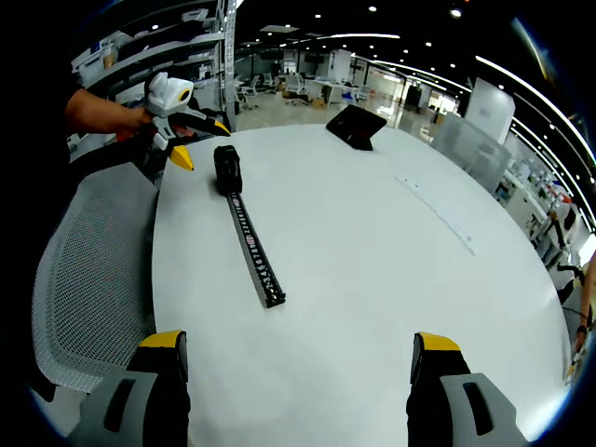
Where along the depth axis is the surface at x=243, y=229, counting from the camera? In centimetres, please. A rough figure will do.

around 29 centimetres

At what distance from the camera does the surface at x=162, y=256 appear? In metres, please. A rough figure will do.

around 0.25 metres

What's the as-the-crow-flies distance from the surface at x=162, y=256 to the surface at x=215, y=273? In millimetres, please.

around 104 millimetres

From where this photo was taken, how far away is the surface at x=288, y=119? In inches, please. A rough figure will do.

around 108 inches

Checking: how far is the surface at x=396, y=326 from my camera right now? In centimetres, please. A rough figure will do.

around 22 centimetres

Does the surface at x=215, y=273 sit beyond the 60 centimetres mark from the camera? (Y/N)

N

